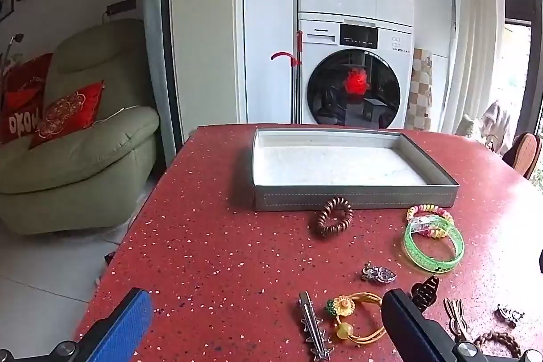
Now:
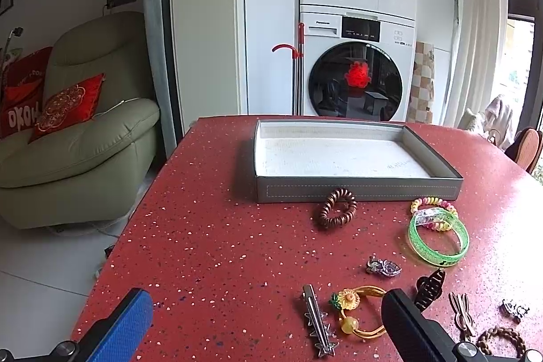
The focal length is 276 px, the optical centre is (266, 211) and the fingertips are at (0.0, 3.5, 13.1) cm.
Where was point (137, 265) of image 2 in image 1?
[138, 272]
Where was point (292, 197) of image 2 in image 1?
[290, 205]
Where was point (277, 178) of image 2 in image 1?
[275, 187]
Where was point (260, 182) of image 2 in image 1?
[258, 191]
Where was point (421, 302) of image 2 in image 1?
[418, 306]
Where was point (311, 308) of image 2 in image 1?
[307, 314]
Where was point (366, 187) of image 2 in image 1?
[362, 195]
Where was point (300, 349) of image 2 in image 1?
[297, 354]
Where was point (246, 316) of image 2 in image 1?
[244, 322]
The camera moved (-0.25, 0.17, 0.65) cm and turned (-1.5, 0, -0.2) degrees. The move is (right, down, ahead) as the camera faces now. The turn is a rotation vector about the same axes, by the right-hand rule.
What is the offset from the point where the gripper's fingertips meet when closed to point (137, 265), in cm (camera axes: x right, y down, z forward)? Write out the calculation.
In image 1: (138, 272)
Lens distortion: too large to triangulate
Depth ≈ 25.6 cm
Right of the camera ≈ -13.2 cm
Down from the camera ≈ 5.6 cm
Offset = (right, down, depth) − fingertips = (-13.2, 5.6, 25.6) − (0.0, 3.5, 13.1) = (-13.2, 2.1, 12.5) cm
Between the fingers? no
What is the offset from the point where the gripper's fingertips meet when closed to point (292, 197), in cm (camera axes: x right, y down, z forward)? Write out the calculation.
In image 1: (290, 205)
Lens distortion: small
With the camera's turn undone = (290, 205) rotated by (1.5, 0, 0.2) degrees = (290, 198)
Shift in x = 290 − 292 = -2 px, too small to triangulate
Depth ≈ 32.8 cm
Right of the camera = (x − centre x) × depth / focal length = (292 − 266) × 32.8 / 276 = 3.1 cm
Down from the camera = (y − centre y) × depth / focal length = (197 − 211) × 32.8 / 276 = -1.7 cm
Offset = (right, down, depth) − fingertips = (3.1, -1.7, 32.8) − (0.0, 3.5, 13.1) = (3.1, -5.2, 19.7) cm
Between the fingers? no
